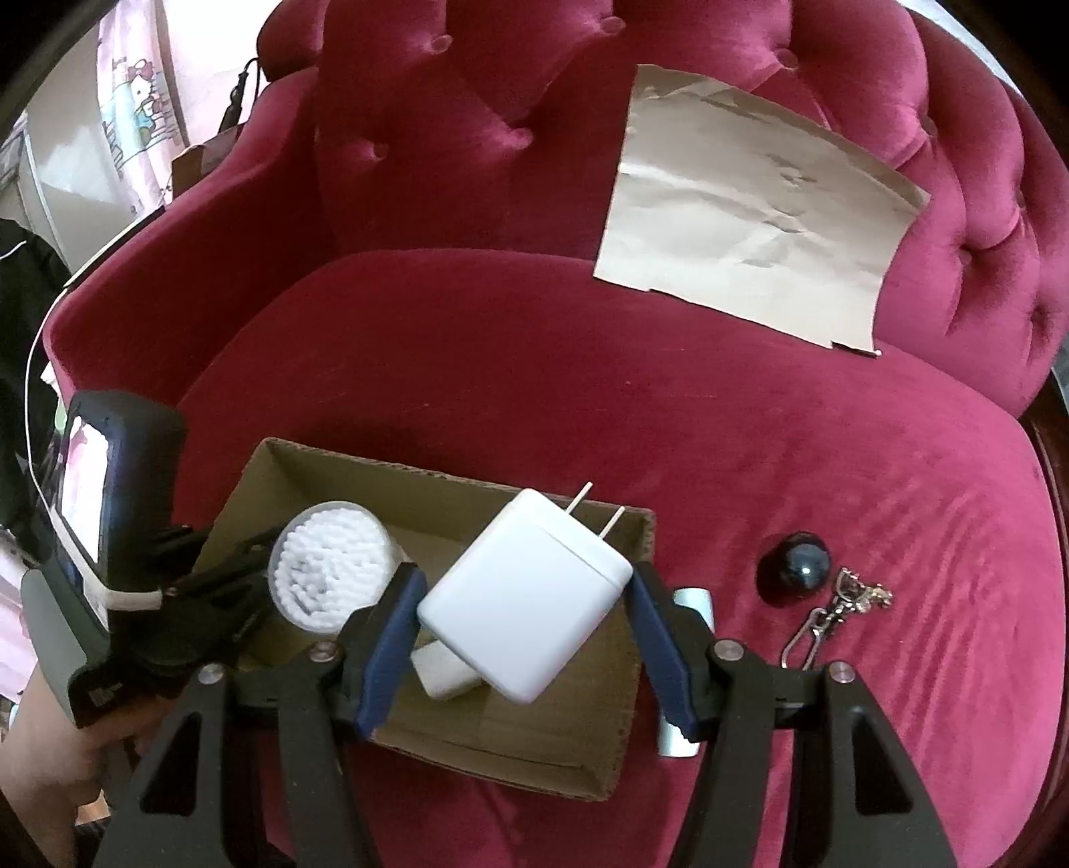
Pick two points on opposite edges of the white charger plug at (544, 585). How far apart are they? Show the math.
True span ≈ 4.0 cm
Edges: (482, 533), (595, 628)
Span in pixels = √((595 − 482)² + (628 − 533)²) = 148 px
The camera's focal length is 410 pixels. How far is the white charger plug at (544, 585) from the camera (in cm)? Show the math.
Depth = focal length × true span / span in pixels = 410 × 4.0 / 148 = 11.1 cm
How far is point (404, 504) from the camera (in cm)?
20.7
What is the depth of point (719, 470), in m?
0.246
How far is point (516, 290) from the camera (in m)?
0.363
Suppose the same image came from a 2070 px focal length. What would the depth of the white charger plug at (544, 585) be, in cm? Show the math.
Depth = focal length × true span / span in pixels = 2070 × 4.0 / 148 = 55.9 cm
